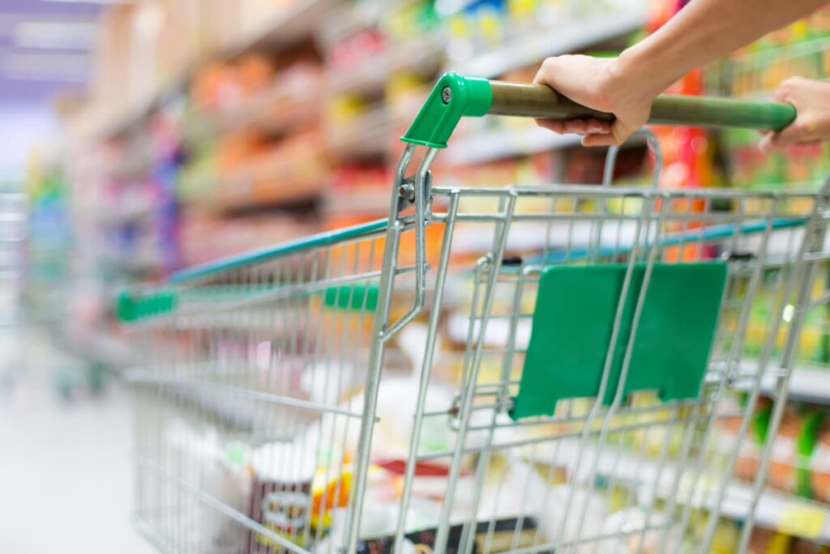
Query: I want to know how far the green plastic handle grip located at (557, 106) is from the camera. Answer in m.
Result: 1.49 m
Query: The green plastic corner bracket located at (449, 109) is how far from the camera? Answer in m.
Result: 1.38 m
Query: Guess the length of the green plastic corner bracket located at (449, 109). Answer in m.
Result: 0.11 m
